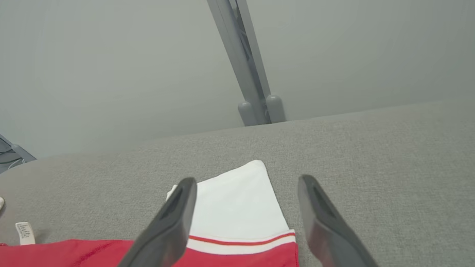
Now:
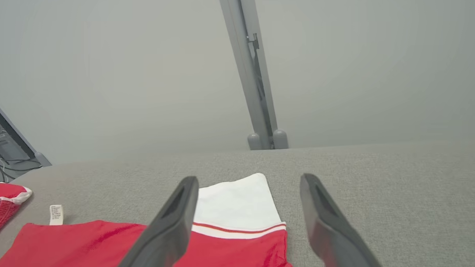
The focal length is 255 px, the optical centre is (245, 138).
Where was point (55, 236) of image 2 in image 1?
[29, 259]
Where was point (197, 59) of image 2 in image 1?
[168, 20]
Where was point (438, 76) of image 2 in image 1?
[457, 15]
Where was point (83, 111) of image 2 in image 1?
[50, 96]
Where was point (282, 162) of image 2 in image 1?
[281, 143]
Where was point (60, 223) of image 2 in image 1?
[32, 241]
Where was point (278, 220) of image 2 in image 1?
[285, 226]
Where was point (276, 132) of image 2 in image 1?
[269, 97]
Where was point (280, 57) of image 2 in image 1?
[267, 7]
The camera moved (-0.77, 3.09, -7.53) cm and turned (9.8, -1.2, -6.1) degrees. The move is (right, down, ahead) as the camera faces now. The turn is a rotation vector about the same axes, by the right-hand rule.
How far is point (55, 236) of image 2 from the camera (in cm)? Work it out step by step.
In image 1: (29, 259)
Lens distortion: too large to triangulate
Estimated depth ≈ 35.6 cm
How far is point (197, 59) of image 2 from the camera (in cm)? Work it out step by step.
In image 1: (168, 20)
Lens distortion: small
Corrected for the turn = (168, 20) rotated by (-9.8, 1.2, 6.1) degrees = (188, 63)
Disparity in x = 188 − 197 = -9 px, too small to triangulate
Estimated depth ≈ 64.9 cm
